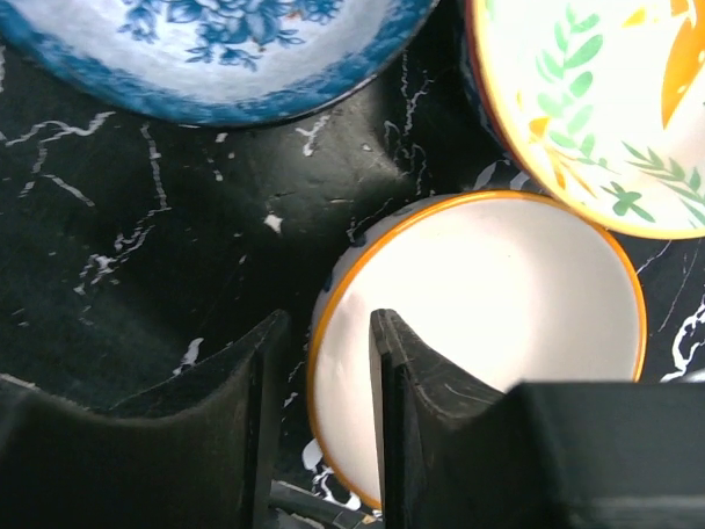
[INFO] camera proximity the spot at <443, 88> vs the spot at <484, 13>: The spot at <484, 13>.
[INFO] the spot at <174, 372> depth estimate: 17 centimetres.
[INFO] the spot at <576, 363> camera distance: 17 centimetres.
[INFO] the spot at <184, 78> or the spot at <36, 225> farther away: The spot at <36, 225>.
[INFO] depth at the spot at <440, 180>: 17 centimetres.
